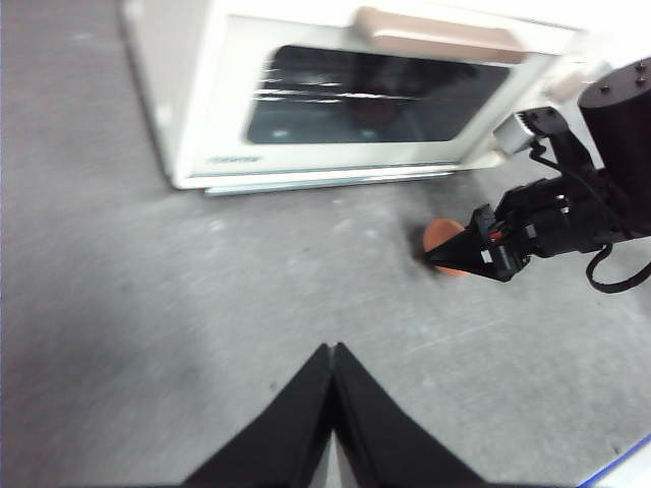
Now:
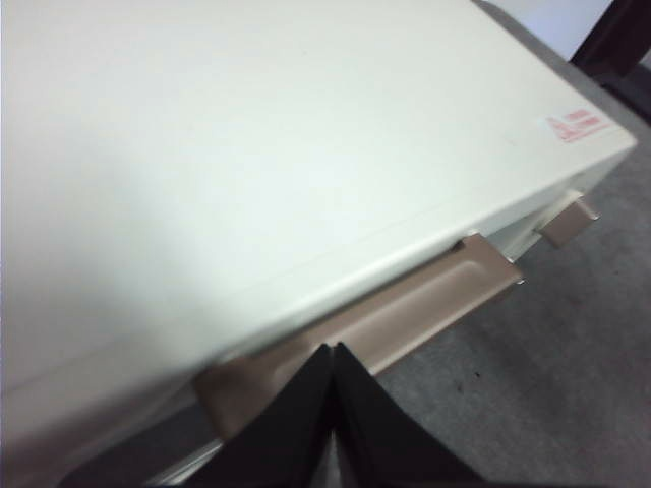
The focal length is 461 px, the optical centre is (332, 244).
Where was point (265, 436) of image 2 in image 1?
on the gripper
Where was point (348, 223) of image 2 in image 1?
out of view
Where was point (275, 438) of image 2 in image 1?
on the gripper
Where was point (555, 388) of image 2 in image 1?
hidden
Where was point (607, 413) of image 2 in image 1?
[570, 276]
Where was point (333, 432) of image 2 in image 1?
on the gripper
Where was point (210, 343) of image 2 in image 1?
out of view
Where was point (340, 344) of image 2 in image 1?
on the gripper
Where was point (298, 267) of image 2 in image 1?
out of view
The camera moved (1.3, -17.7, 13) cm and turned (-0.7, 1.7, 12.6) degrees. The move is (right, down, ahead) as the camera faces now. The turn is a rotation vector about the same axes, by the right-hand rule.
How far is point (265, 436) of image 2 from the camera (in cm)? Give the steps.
In image 1: it moves with the camera, so can't triangulate
Depth ≈ 7.8 cm
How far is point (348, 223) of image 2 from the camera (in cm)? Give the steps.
In image 1: out of view, so can't triangulate
Depth ≈ 17.0 cm
